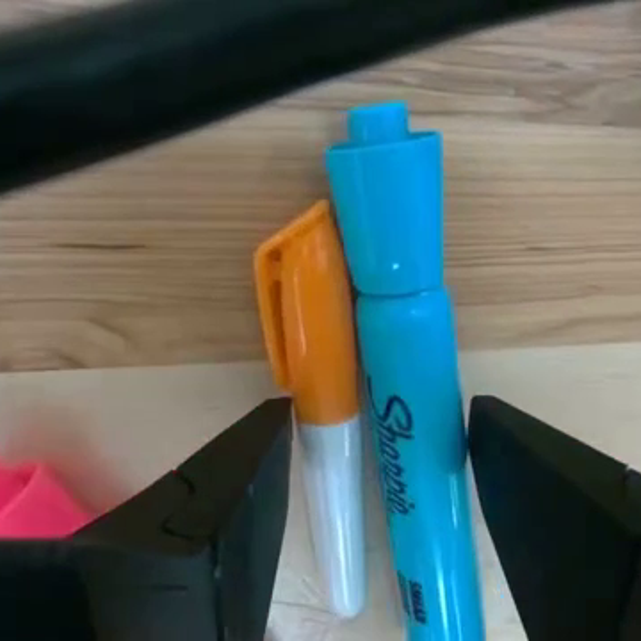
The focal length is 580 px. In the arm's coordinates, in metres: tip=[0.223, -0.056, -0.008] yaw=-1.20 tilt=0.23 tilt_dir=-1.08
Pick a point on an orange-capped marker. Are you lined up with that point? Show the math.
Orange-capped marker: pixel (300, 260)
Spot straight below the gripper: (386, 426)
Gap right in the picture ≈ -0.016 m
Gap up in the picture ≈ 0.033 m
Picture right, in the arm's axes = (cos(yaw), sin(yaw)) = (cos(-1.20), sin(-1.20)) = (0.362, -0.932)
Picture up, in the arm's axes = (-sin(yaw), cos(yaw)) = (0.932, 0.362)
Move = gap right · picture right + gap up · picture up = -0.016 · (0.362, -0.932) + 0.033 · (0.932, 0.362) = (0.025, 0.027) m
New position = tip + move = (0.223, -0.056) + (0.025, 0.027) = (0.248, -0.029) m
Distance to move = √(0.025² + 0.027²) = 0.037 m
Lined up (within 0.02 m)? 0.037 ≥ 0.02, so no
